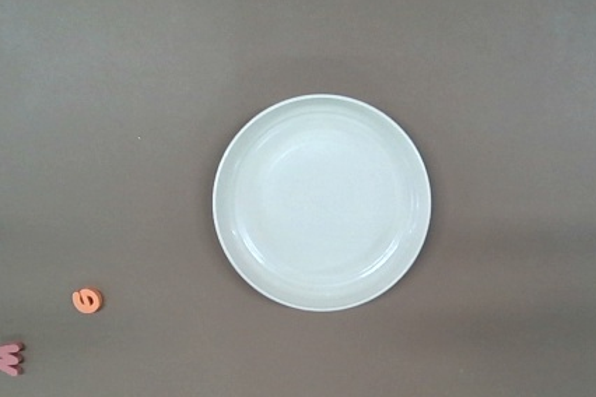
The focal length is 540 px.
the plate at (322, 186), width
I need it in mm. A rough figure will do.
198
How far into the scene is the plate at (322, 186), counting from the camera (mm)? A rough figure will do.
508
